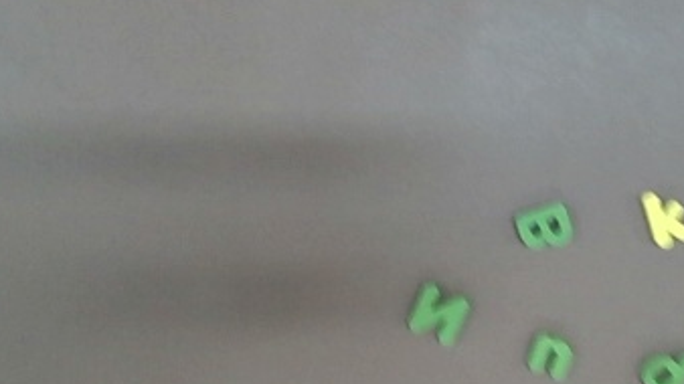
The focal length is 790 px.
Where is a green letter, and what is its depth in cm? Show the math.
Position in the image: (436, 314)
Edge pixels: (416, 305), (462, 325)
Size in the image = √((462 − 416)² + (325 − 305)²) = 50 px
Real size ≈ 3.2 cm
Distance from the camera = focal length × real size ÷ size in the image = 790 × 3.2 ÷ 50 = 50.6 cm
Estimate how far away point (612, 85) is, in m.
0.476
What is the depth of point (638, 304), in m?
0.490
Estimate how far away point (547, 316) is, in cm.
49.3
